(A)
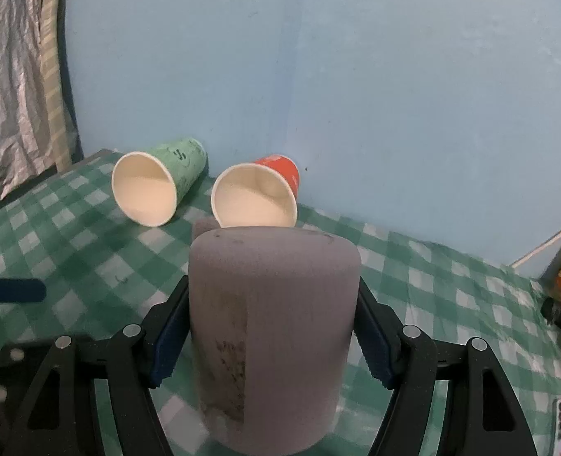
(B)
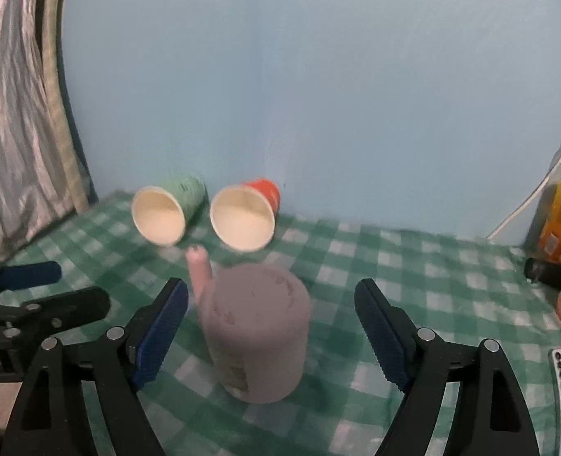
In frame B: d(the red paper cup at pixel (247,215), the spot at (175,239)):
4 in
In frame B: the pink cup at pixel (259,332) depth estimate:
5 in
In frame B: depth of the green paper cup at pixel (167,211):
14 in
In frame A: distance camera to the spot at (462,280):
10 in
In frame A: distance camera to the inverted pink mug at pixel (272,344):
3 in
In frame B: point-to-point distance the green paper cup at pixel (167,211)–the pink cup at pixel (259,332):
12 in
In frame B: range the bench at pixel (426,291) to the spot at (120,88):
25 in
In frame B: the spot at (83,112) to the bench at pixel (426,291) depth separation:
7 in
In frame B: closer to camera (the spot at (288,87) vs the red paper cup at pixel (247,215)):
The spot at (288,87)
